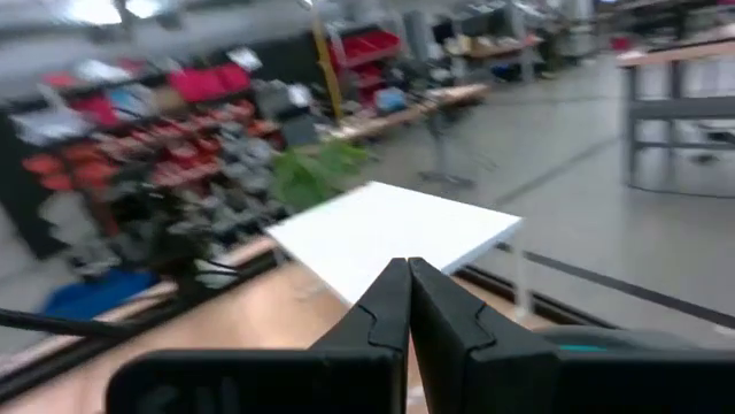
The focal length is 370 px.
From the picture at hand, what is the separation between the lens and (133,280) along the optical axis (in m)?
2.08

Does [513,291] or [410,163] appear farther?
[410,163]

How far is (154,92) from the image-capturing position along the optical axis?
6.759 feet

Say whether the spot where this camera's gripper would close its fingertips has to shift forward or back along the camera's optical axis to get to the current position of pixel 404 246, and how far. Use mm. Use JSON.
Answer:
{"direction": "forward", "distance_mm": 329}

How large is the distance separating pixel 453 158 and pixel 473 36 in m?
2.12

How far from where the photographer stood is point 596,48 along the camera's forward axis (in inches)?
197.66

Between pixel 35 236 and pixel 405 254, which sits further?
pixel 35 236

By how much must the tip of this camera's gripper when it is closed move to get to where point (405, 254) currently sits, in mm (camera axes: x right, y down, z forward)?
(31, 33, 311)

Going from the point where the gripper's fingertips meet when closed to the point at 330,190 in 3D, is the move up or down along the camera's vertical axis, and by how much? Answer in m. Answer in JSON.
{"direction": "up", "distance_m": 0.054}

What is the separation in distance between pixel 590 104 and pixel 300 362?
5479 mm

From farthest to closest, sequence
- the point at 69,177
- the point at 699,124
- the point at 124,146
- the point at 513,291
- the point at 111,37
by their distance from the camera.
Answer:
the point at 111,37
the point at 699,124
the point at 69,177
the point at 124,146
the point at 513,291

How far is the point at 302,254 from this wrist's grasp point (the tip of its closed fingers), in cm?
39.4

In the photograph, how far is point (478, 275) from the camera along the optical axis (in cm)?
55.8

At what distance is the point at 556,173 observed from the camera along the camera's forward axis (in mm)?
3042

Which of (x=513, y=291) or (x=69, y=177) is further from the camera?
(x=69, y=177)

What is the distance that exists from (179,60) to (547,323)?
4.39m

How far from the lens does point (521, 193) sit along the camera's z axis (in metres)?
2.85

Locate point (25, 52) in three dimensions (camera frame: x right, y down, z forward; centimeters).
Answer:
(-305.8, -139.7, 326.5)

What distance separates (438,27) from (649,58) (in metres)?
3.27

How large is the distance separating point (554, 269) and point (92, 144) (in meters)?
2.62

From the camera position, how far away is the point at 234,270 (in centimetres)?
76.7

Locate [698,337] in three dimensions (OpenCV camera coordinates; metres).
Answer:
(1.192, 0.463, 1.323)

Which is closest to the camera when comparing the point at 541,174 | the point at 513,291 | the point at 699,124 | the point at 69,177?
the point at 513,291

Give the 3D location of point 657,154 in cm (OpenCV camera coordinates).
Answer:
(214.8, -40.7, 272.6)

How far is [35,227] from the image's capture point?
3.52 metres

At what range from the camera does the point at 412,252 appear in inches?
16.61

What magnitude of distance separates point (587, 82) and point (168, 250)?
6404 millimetres
